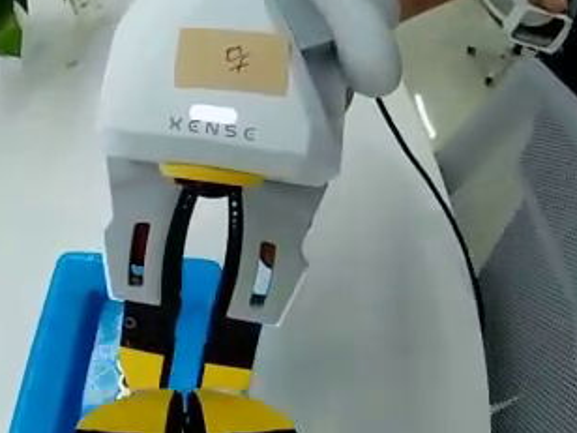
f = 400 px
**Question:** closer one? point (355,432) / point (36,358)
**Answer:** The closer one is point (36,358).

**Question:** Work out whether point (216,154) or point (469,355) is the more distant one.
**Answer:** Point (469,355) is further.

**Question:** I'd like to know the distance between point (469,355) and point (36,358).
**Answer:** Best guess: 0.328 meters.

